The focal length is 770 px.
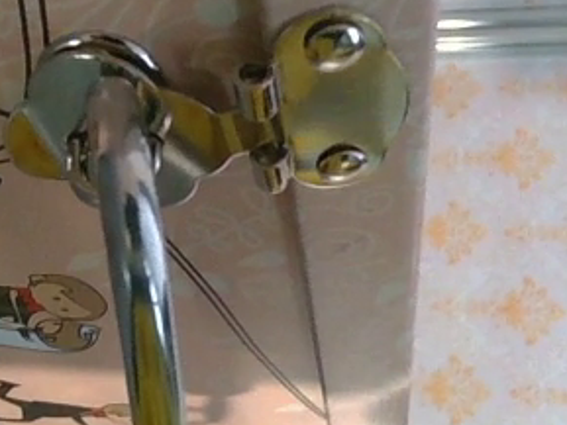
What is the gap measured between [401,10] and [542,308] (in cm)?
66.4

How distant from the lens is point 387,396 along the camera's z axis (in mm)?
137

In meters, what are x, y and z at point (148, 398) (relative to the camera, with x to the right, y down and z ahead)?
(-0.011, 0.015, 0.062)

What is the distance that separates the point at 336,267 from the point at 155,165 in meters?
0.034

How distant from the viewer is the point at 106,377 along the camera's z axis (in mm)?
134

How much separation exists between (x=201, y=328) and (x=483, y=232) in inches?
24.83

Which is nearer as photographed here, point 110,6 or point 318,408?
point 110,6

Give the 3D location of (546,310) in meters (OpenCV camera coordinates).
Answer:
(0.223, 0.084, 0.688)

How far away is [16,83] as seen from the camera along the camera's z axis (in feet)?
0.241

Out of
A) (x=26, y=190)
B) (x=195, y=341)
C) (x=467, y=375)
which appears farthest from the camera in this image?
(x=467, y=375)

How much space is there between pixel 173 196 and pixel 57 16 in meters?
0.024

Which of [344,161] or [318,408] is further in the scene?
[318,408]

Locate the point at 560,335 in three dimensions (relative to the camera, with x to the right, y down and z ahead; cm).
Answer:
(23.1, 10.4, 67.9)

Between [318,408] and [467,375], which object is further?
[467,375]

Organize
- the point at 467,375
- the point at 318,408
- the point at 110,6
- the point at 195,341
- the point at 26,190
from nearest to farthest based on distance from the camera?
the point at 110,6, the point at 26,190, the point at 195,341, the point at 318,408, the point at 467,375

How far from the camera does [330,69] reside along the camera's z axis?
0.230 ft

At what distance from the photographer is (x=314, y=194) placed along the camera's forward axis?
0.088 m

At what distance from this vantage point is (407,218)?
93 millimetres

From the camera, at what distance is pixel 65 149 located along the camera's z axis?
75 millimetres

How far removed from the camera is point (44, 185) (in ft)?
0.285

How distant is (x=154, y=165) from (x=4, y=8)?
20mm

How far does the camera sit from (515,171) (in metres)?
0.733

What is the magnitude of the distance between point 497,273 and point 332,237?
63.6cm
